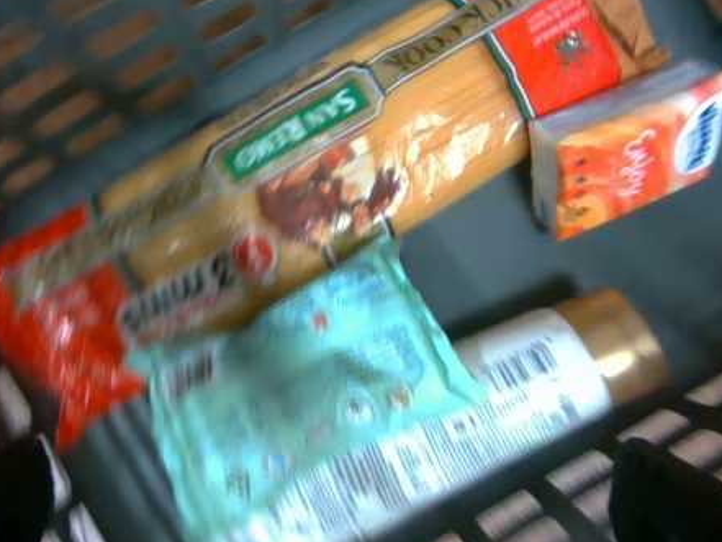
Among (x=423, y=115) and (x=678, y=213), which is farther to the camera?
(x=678, y=213)

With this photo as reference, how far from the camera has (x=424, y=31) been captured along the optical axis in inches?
9.19

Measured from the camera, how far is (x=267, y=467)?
20.3 centimetres

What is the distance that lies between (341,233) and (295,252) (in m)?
0.021

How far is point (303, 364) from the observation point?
20.9cm

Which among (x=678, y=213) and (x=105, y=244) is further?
(x=678, y=213)

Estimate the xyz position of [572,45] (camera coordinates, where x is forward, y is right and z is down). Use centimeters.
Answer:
(23.4, 9.0, -9.6)

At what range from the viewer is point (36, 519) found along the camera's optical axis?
83 millimetres

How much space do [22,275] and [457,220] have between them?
0.637 ft

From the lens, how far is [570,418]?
0.723ft

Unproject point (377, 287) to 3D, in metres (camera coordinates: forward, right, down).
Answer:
(0.217, 0.006, 0.007)

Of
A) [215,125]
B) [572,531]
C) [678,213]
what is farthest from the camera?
[678,213]

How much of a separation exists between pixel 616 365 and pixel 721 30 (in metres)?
0.166

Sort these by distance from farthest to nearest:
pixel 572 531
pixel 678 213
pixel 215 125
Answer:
pixel 678 213 > pixel 215 125 > pixel 572 531

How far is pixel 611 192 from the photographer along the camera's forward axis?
23.5 cm

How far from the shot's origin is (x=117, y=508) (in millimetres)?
236

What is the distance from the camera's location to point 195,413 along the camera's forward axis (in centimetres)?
20.3

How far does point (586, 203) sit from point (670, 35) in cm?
10.5

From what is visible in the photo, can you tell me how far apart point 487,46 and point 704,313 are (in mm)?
166

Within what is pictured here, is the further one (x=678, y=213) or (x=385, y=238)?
(x=678, y=213)

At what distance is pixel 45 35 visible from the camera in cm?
15.6

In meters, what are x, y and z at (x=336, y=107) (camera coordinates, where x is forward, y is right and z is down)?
(0.227, -0.011, -0.069)

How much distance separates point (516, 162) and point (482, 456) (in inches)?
5.37
